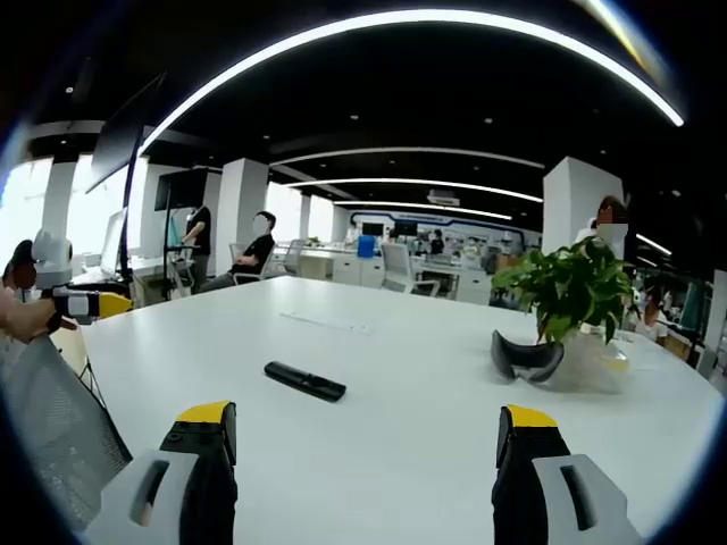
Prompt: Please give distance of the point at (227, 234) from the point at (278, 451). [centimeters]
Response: 429.0 cm

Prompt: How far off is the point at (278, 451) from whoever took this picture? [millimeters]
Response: 219 mm

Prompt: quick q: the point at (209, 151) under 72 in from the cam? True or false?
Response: false

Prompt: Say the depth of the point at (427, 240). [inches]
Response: 187.1 in

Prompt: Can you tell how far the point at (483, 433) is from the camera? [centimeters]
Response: 26.0 cm

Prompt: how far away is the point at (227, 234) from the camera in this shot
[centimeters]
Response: 363.5 cm

